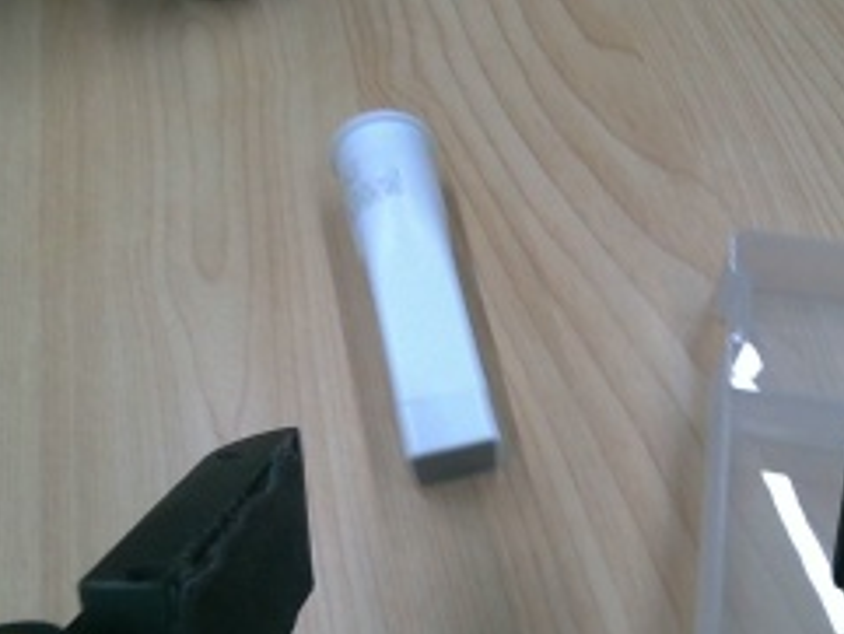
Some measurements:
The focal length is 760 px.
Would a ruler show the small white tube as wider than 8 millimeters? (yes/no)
yes
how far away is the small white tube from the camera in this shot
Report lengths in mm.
about 165 millimeters
